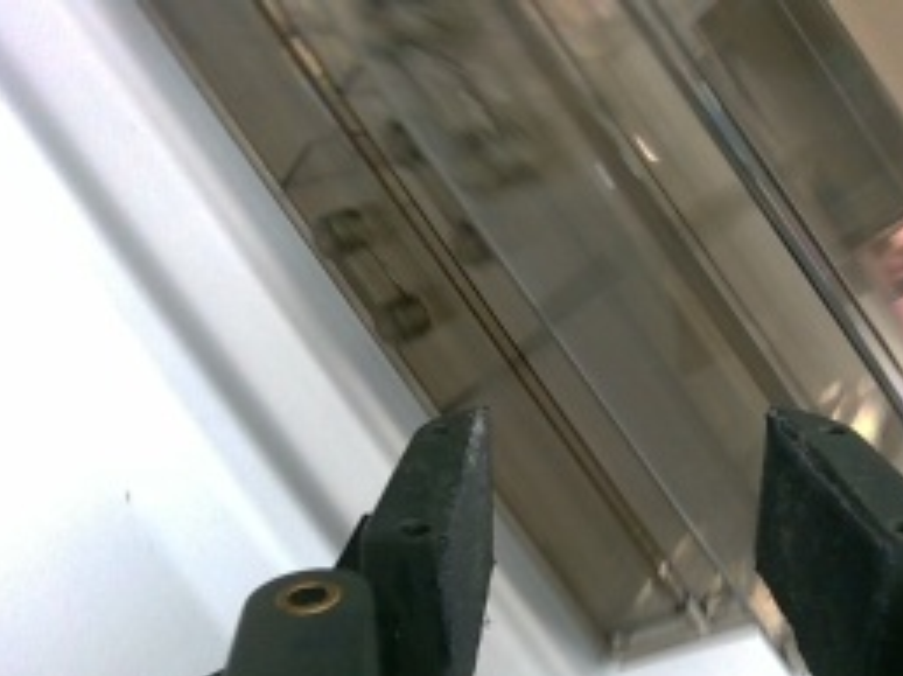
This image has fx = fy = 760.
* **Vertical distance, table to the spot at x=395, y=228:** 0.030 m
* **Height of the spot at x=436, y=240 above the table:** 0.038 m
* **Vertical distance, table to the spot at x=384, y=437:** 0.000 m
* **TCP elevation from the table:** 0.084 m
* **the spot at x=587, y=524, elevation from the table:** 0.025 m
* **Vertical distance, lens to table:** 0.157 m
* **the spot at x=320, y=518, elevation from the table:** 0.000 m
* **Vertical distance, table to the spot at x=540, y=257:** 0.058 m
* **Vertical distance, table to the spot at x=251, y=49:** 0.025 m
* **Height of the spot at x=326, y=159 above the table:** 0.024 m
